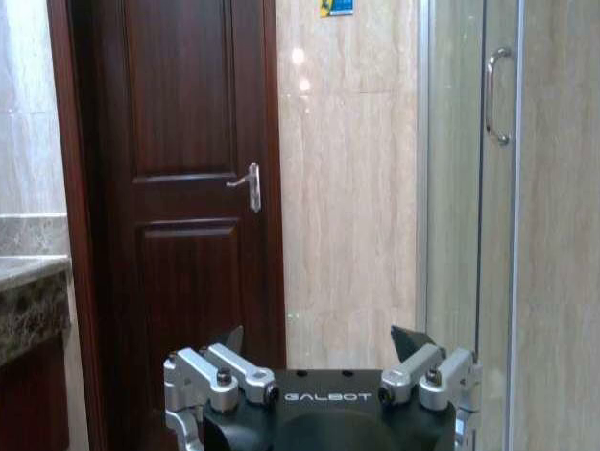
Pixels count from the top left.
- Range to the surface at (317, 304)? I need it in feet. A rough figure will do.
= 4
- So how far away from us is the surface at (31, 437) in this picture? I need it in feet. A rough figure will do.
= 4
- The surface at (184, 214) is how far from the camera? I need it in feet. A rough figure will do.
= 4
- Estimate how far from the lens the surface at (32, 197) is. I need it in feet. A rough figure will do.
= 4
